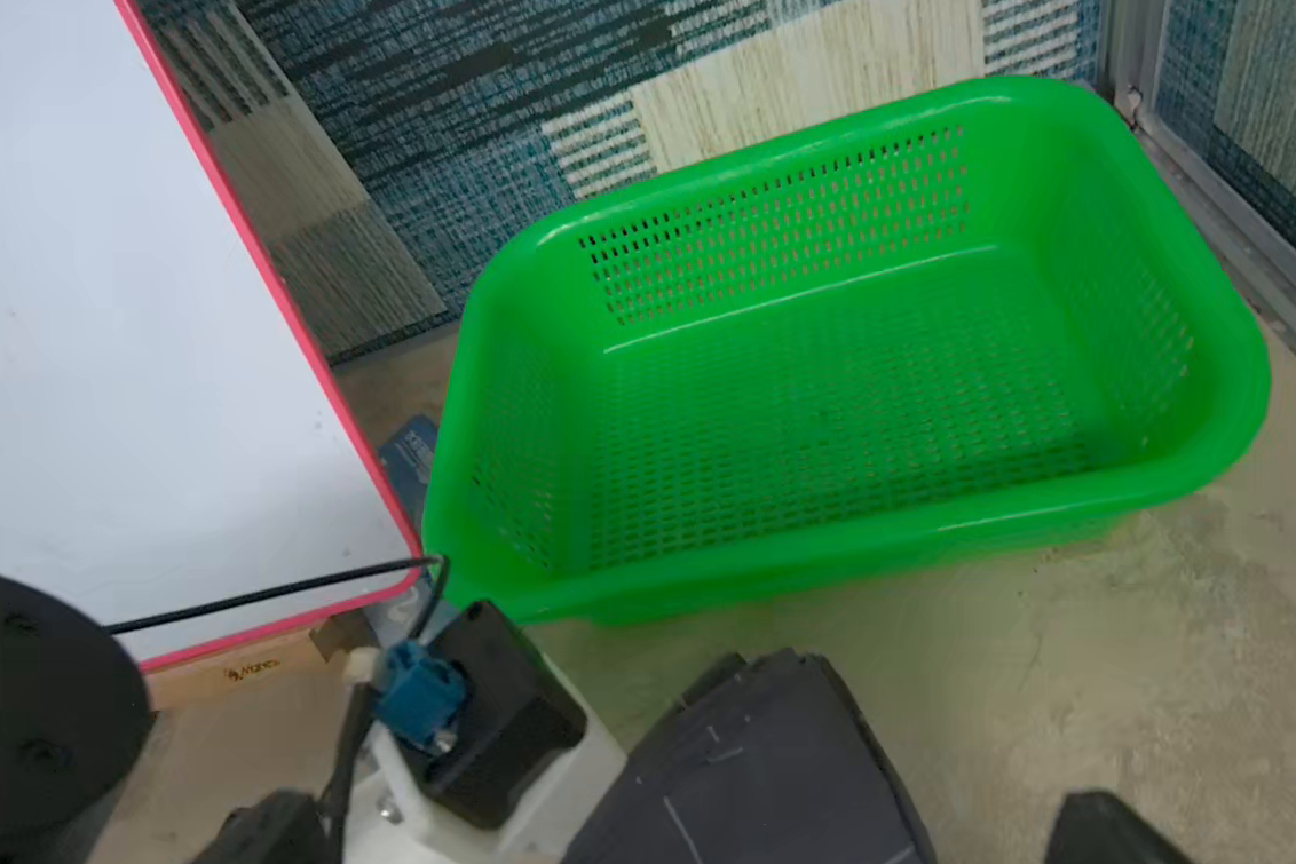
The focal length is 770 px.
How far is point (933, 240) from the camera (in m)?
0.50
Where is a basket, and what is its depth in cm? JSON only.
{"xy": [901, 339], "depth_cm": 48.2}
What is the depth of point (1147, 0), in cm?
52.6
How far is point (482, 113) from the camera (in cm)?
55.7
